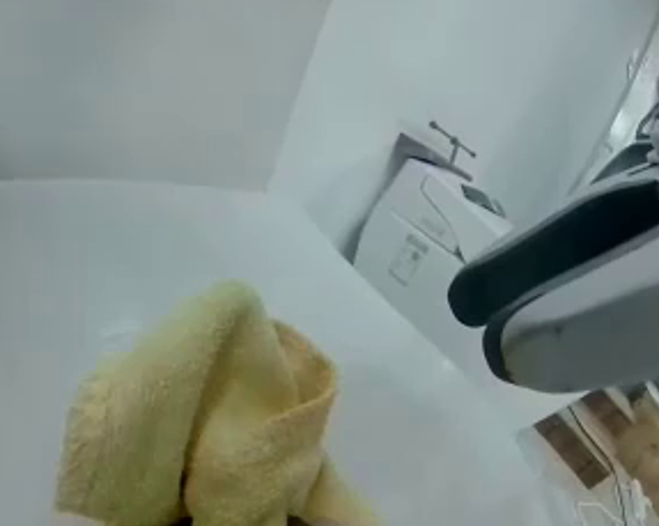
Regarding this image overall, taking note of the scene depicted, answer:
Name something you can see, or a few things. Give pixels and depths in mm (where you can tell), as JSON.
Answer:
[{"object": "tank", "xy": [118, 17]}, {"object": "lid", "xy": [5, 338], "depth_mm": 115}, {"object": "cloth", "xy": [223, 455], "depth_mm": 80}]

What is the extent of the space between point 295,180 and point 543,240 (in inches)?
25.94

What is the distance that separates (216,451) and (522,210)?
2082mm

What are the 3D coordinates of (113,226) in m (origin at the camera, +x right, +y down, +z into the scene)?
(-0.149, -0.032, 0.217)

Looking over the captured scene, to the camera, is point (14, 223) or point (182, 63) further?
point (182, 63)

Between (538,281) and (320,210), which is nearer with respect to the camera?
(538,281)

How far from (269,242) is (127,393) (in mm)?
246

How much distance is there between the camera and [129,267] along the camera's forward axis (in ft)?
0.639

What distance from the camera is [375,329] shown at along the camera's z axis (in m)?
0.287

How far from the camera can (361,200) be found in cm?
95.5

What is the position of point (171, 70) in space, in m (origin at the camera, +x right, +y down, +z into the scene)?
(-0.131, -0.181, 0.285)

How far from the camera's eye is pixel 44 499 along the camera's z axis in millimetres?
77

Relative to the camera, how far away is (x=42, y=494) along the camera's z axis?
0.078 meters

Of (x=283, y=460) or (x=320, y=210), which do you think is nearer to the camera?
(x=283, y=460)

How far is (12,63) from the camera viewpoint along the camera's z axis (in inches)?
7.49

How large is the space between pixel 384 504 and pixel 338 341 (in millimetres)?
118

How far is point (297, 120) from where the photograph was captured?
68.7 cm

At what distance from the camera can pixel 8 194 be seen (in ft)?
0.607
